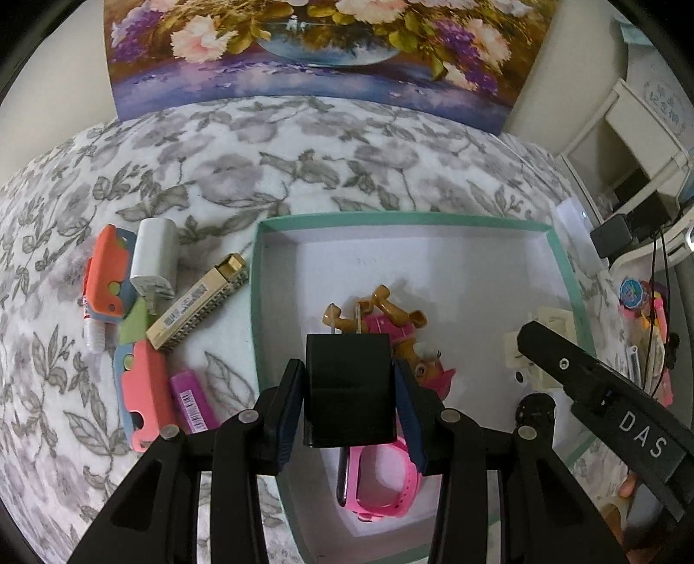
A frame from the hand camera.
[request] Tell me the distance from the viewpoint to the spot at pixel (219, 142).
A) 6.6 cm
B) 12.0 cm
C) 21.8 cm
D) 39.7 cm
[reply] C
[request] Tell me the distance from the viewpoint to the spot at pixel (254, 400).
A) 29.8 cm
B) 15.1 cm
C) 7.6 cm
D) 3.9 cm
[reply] B
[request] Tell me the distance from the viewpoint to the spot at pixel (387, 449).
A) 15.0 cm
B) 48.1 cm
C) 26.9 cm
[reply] A
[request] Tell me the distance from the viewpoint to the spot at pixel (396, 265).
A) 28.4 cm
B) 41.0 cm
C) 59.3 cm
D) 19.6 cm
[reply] D
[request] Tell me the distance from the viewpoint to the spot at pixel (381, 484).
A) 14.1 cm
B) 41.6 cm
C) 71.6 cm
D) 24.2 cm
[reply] A
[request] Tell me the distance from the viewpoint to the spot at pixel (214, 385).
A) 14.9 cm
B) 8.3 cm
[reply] A
